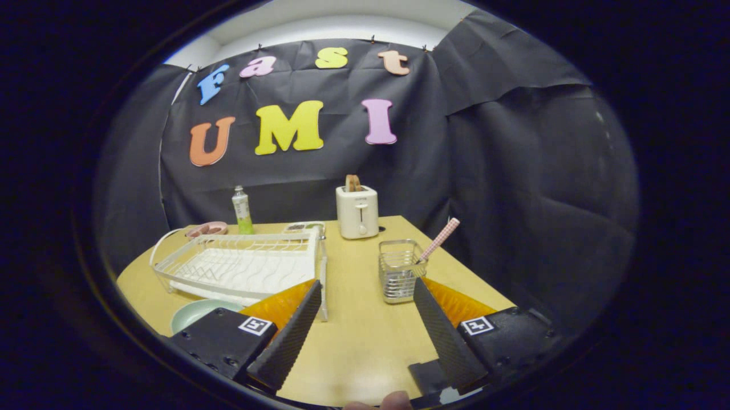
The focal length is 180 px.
Please tell me the depth of the wooden counter at (365,341) as seen from the camera. In cm, please.
19.2 centimeters
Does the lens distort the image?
Yes, it's a fisheye view with curved edges and a dark border around it.
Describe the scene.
A two-fingered gripper points toward a light wooden table holding a white dish rack, a white toaster with bread in it, a bottle and a metal basket with a pink-handled utensil. Behind the table hangs a black cloth with colorful letters spelling "Fast UMI". Part of a person's hand shows at the bottom edge.
Which is nearer in depth, point (396,104) or point (239,233)?
point (239,233)
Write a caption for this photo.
A gripper reaches over a table with a dish rack, a toaster and a utensil holder, beneath colorful letters reading "Fast UMI".
